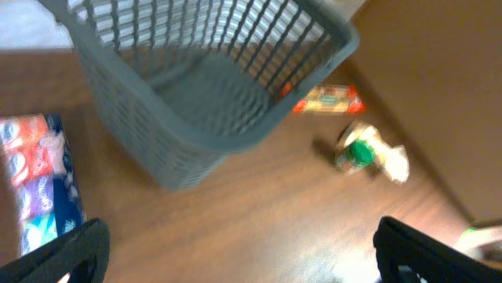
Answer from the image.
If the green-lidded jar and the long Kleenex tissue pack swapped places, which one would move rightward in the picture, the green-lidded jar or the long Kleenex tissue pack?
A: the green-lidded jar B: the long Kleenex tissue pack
B
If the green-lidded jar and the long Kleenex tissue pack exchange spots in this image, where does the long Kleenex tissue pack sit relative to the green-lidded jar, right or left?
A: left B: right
B
